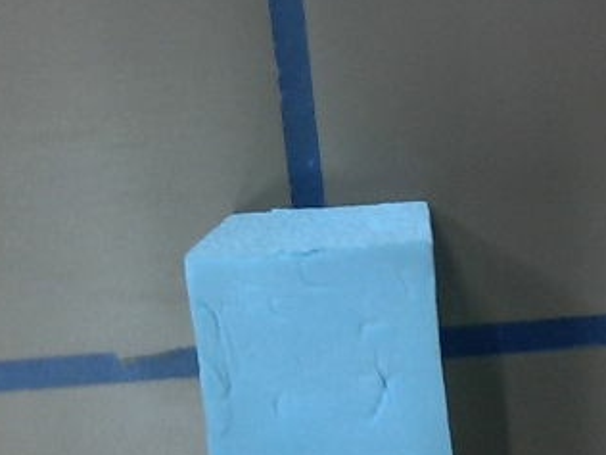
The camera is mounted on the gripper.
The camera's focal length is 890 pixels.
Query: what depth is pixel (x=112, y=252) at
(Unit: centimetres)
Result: 26.1 centimetres
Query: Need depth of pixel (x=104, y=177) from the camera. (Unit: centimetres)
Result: 25.7 centimetres
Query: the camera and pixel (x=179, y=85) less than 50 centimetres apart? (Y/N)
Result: Y
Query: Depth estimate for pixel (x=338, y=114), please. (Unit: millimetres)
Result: 246 millimetres
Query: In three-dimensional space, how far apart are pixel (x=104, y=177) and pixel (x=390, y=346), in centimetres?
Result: 10.2 centimetres
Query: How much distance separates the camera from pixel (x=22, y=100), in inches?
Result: 10.0 inches
